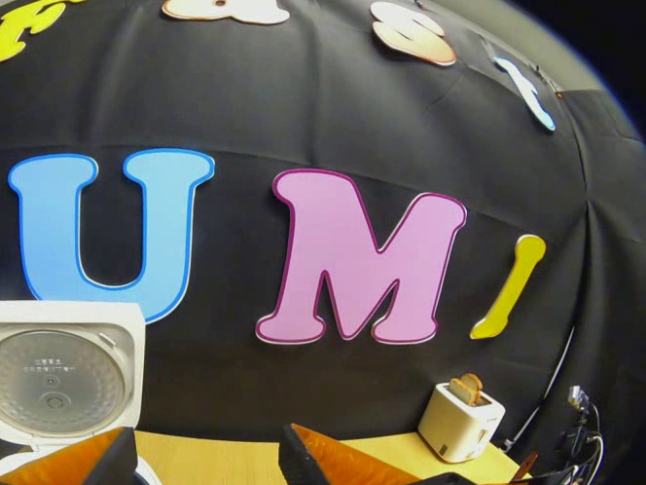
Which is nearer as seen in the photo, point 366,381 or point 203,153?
point 203,153

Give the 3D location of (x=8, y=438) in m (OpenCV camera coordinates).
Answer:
(-0.382, 0.288, 0.161)

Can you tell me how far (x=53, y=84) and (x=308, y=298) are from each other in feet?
2.005

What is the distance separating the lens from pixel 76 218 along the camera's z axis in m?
0.355

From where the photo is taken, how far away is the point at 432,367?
0.630 meters

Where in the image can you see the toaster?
(461,420)

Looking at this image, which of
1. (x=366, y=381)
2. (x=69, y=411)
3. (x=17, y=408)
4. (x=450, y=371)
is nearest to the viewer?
(x=17, y=408)

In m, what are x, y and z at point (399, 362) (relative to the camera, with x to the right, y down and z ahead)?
(0.173, 0.262, 0.588)

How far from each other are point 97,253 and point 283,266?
28.9 cm

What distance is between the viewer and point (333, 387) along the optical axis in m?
0.554

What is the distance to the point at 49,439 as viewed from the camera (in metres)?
0.210

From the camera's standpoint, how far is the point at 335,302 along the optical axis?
0.507 metres

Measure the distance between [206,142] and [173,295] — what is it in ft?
0.884

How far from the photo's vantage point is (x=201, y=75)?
409mm

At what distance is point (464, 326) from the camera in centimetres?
61.5

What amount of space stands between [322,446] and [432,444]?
0.760 meters

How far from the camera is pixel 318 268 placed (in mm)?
487

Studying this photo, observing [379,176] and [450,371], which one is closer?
[379,176]
